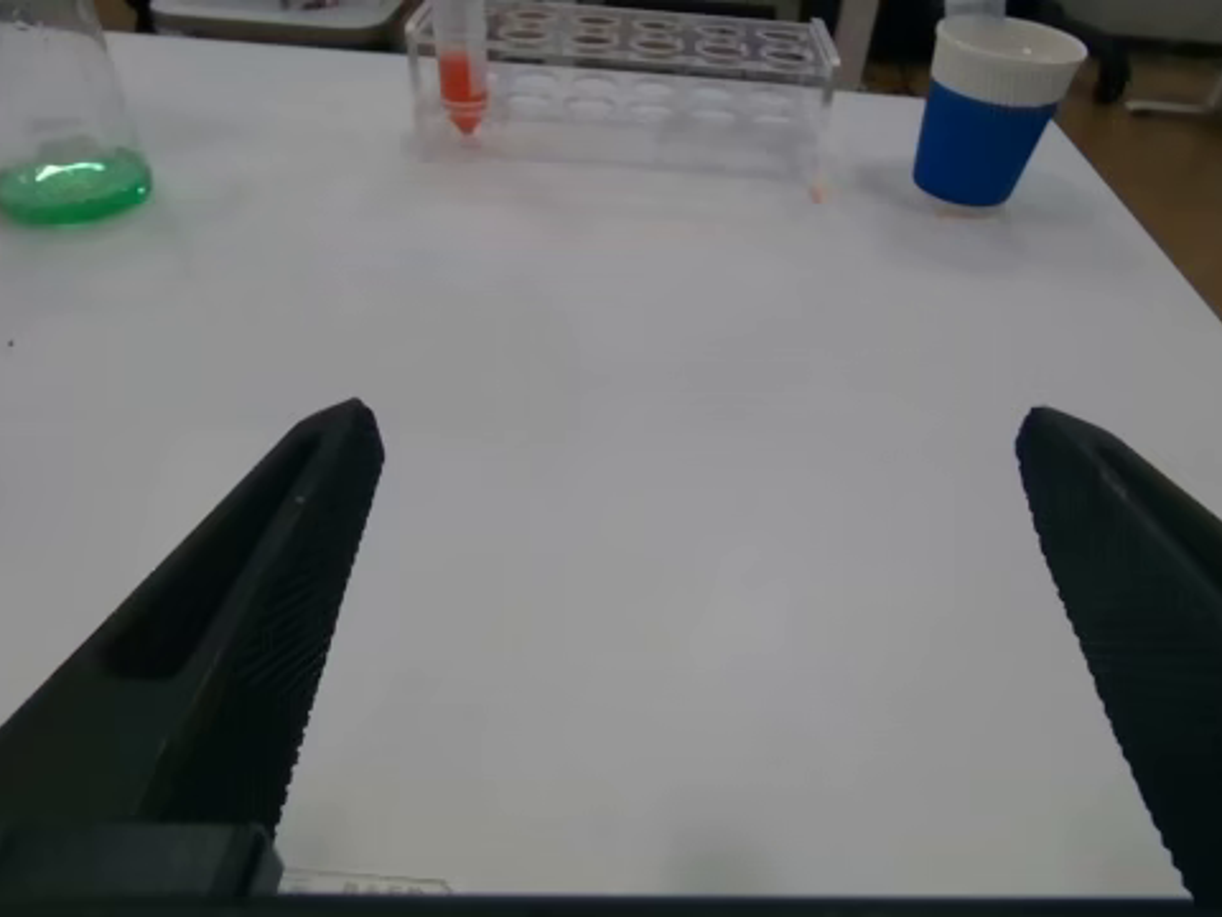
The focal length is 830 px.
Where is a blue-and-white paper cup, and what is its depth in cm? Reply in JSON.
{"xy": [1009, 62], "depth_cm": 41.4}
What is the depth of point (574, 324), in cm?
38.3
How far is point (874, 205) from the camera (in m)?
0.49
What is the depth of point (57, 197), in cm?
39.8
